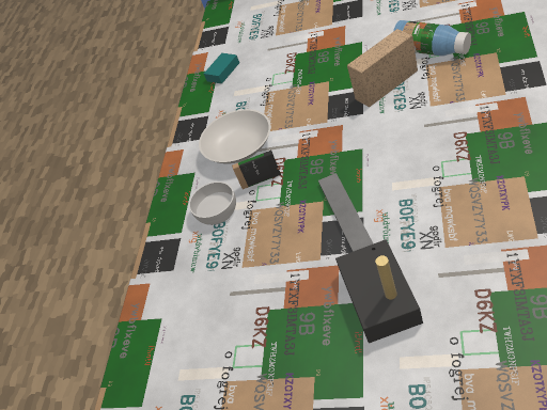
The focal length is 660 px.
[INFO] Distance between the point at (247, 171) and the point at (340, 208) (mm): 143
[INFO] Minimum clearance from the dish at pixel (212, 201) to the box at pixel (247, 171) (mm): 14
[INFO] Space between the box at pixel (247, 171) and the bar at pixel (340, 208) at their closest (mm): 61
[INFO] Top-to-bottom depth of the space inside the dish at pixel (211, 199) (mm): 17
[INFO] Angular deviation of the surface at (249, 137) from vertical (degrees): 88
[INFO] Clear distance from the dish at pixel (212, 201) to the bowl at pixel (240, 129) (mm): 34
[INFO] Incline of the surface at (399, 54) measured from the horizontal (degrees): 90
